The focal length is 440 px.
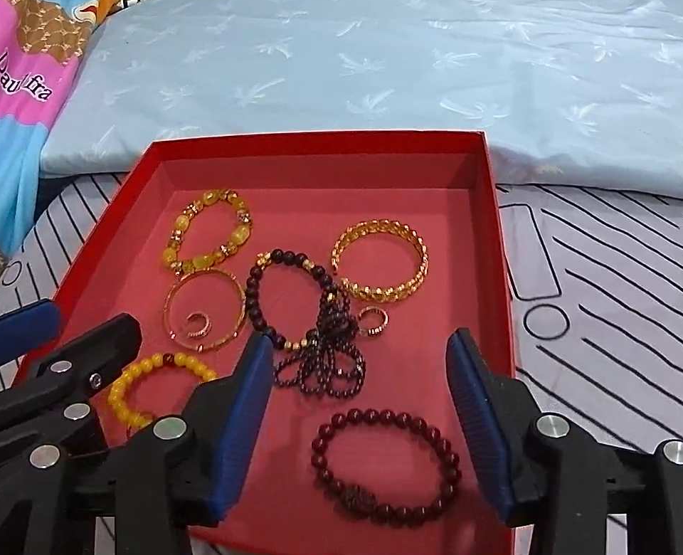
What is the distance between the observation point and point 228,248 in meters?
0.279

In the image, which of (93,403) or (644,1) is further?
(644,1)

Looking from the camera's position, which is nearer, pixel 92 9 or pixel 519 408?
pixel 519 408

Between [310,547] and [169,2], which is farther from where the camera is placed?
[169,2]

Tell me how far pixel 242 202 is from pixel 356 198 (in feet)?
0.263

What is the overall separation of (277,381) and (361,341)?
0.049 m

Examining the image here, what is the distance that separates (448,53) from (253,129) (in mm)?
190

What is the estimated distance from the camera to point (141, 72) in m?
0.403

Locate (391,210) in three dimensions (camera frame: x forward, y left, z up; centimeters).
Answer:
(28.5, -3.3, 4.3)

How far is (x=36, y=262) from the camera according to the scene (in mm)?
305

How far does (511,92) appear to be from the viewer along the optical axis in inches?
11.89

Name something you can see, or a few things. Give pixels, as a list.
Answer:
- dark red bead bracelet (387, 464)

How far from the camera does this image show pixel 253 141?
28.4cm

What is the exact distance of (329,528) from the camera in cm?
17.3

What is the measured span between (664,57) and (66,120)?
0.635 metres

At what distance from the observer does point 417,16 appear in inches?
16.02

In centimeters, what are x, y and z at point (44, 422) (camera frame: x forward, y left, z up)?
(7.8, 6.6, -3.4)

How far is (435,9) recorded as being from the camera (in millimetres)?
418
